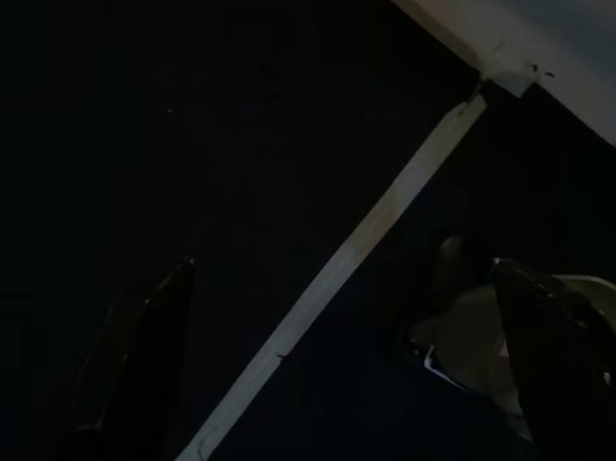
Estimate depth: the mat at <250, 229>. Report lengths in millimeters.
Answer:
~681 millimeters
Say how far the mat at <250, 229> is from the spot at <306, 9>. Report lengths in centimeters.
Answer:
~29.3 centimeters
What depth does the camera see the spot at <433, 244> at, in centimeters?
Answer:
~67.5 centimeters
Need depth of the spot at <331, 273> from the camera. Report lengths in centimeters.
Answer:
~69.1 centimeters
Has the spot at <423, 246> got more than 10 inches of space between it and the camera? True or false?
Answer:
true
